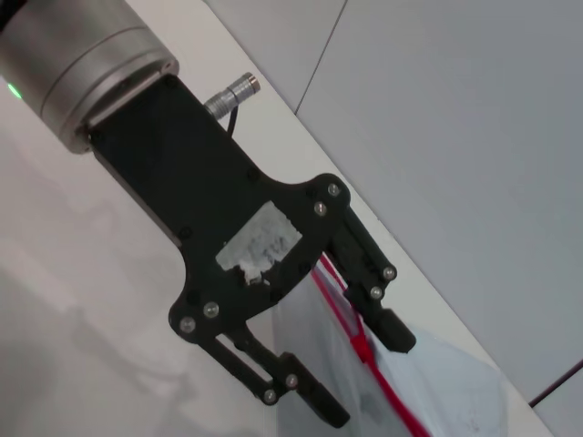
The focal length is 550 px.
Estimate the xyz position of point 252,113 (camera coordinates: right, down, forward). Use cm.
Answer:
(-5.0, -11.8, 61.2)

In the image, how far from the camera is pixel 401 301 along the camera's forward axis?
47.1cm

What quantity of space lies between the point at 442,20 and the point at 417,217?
6.76 inches

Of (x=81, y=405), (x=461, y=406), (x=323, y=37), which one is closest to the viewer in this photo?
(x=81, y=405)

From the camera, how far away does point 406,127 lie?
512 mm

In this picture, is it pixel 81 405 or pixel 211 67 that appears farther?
pixel 211 67

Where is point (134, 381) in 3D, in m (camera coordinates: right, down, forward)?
(-0.096, 0.096, 0.327)

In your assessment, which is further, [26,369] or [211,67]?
[211,67]

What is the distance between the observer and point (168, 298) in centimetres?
38.2

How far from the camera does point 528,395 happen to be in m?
0.442

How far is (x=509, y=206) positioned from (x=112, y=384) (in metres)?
0.315

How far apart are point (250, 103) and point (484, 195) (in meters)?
0.291

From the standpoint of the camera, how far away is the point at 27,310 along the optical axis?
33.5 cm

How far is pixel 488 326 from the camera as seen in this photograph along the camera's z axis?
1.525ft

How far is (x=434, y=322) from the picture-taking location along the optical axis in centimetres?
46.9

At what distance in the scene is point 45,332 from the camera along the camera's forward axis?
0.329 metres

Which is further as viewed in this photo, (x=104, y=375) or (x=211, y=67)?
(x=211, y=67)

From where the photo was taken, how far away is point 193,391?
337mm

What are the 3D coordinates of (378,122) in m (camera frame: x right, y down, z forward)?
(0.079, -0.096, 0.541)

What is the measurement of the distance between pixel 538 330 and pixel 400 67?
256 millimetres

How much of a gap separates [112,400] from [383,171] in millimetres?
332

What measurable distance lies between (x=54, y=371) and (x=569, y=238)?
352 millimetres

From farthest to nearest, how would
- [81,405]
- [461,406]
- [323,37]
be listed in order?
[323,37], [461,406], [81,405]
